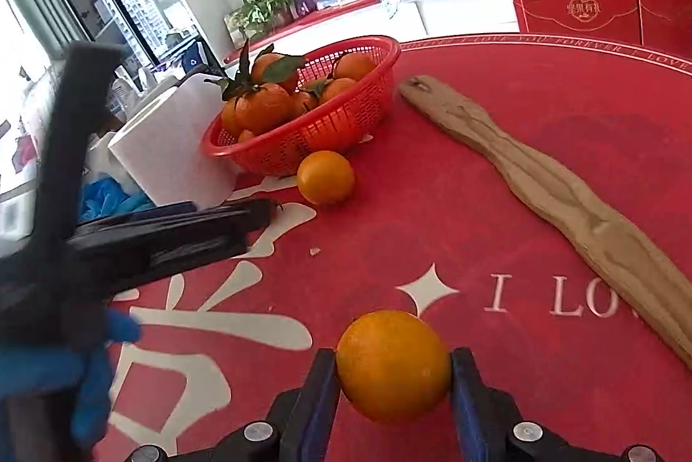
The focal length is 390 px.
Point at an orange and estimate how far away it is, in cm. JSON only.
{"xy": [395, 369], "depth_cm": 10.4}
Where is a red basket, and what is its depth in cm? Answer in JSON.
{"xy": [350, 116], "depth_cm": 23.7}
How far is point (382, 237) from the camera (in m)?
0.20
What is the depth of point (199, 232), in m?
0.14
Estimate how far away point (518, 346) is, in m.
0.14
